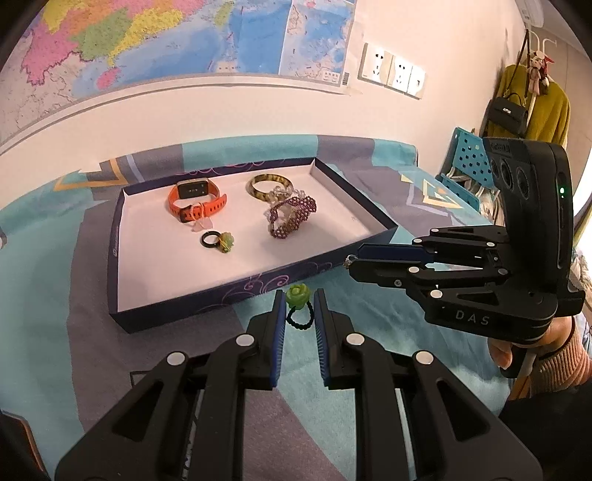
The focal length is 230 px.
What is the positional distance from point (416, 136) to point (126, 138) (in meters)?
0.727

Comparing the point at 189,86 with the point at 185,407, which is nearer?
the point at 185,407

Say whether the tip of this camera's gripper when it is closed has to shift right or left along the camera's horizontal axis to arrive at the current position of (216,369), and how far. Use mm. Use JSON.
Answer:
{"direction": "left", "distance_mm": 26}

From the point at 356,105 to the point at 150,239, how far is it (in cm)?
45.9

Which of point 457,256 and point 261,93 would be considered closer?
point 457,256

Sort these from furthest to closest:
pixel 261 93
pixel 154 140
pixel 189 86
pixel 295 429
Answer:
1. pixel 261 93
2. pixel 154 140
3. pixel 189 86
4. pixel 295 429

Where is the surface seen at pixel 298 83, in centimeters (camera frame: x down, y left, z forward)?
(-27.5, 0.0, 33.7)

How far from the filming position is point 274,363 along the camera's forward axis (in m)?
0.070

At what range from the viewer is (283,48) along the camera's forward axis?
277 mm

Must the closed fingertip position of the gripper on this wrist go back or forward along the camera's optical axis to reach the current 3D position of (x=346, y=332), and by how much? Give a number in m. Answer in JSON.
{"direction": "back", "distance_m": 0.044}

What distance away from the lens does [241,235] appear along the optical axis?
23.9 cm

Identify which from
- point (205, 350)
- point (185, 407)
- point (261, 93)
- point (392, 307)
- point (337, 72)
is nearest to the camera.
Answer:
point (185, 407)

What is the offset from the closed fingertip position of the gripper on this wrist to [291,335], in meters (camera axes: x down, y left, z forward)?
(0.042, 0.005, 0.038)

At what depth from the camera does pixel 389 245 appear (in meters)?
0.166

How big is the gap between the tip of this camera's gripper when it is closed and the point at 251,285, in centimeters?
5.6

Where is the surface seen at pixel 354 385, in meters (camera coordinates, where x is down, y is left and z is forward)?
(0.052, -0.020, 0.066)

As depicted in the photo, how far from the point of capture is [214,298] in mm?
160

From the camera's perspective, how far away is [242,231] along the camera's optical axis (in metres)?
0.245

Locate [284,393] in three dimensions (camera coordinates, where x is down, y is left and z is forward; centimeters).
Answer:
(10.8, 0.9, 13.2)

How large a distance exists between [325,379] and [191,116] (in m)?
0.370

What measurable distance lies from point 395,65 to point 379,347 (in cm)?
57.2

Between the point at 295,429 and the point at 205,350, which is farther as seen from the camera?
the point at 205,350

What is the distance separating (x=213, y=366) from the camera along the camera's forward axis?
6.3cm

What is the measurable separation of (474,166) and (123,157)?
1044 millimetres

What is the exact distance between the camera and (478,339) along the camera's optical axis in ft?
0.579

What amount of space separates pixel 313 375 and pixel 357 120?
19.35 inches

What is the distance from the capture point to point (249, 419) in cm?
11.3
